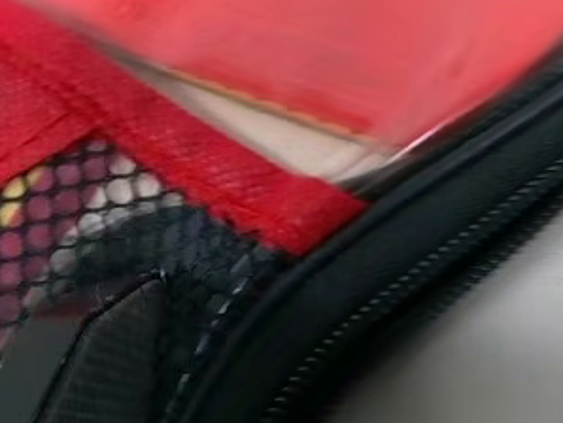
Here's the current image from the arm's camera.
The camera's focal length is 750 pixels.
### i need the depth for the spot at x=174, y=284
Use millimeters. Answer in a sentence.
From where the picture was taken, the spot at x=174, y=284 is about 96 millimeters away.

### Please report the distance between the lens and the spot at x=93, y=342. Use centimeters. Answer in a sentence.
From the lens, the spot at x=93, y=342 is about 7.6 centimeters away.

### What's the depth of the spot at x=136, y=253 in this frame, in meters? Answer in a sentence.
Along the camera's viewing axis, the spot at x=136, y=253 is 0.101 meters out.

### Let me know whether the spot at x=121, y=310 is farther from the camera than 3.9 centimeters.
yep

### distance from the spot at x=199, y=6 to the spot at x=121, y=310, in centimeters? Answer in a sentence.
A straight line from the spot at x=199, y=6 to the spot at x=121, y=310 would be 5.7 centimeters long.

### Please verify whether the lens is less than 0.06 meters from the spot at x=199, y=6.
nope

